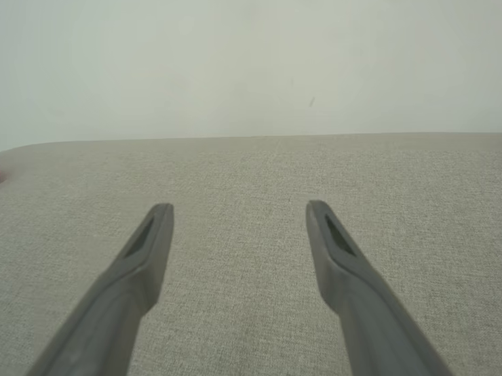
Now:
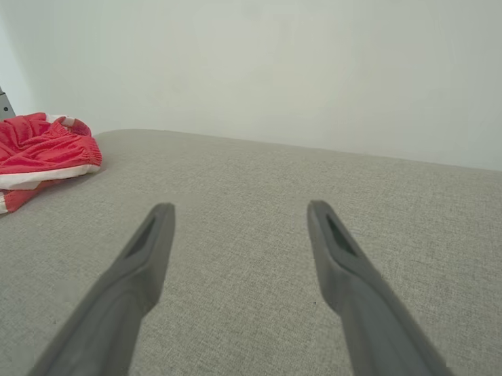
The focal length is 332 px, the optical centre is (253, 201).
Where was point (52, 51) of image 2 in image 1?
out of view
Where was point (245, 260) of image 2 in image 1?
[131, 223]
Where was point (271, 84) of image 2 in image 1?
[159, 89]
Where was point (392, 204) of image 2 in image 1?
[247, 168]
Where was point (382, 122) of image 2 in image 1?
[258, 112]
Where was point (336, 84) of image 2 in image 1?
[215, 83]
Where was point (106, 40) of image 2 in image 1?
out of view
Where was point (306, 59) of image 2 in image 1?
[186, 65]
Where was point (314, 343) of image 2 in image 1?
[178, 262]
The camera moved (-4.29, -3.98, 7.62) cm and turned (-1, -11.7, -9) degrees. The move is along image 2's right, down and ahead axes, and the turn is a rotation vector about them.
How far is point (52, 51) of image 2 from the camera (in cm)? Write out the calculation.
Same point in image 1: out of view, so can't triangulate
Depth by eye ≈ 86.5 cm
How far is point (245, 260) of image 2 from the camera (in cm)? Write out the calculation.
Same point in image 1: (131, 223)
Lens distortion: small
With the camera's turn undone = (131, 223) rotated by (1, 11.7, 9) degrees = (202, 203)
Parallax in y = 203 - 260 = -57 px
Pixels from centre = 203 - 201 = 2 px
Depth = (focal length * move down - pixels from centre * move ahead) / parallax = (332 * (-3.98) - 2 * 7.62) / (-57) = (-1321.36 - 15.24) / (-57) = -1336.6 / (-57) = 23.4 cm
